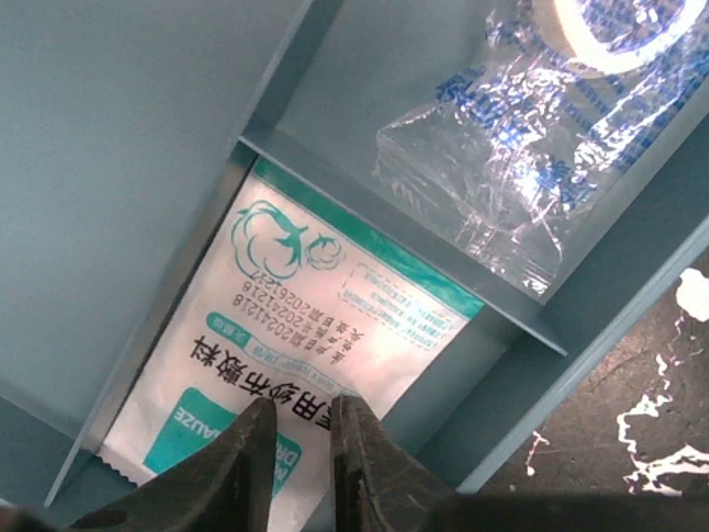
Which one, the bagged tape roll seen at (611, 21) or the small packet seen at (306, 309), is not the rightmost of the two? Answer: the small packet
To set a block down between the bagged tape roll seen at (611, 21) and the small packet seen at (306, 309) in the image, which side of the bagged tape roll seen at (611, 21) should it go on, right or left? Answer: left
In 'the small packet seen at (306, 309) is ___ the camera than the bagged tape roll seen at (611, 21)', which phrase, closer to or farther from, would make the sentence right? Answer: farther from
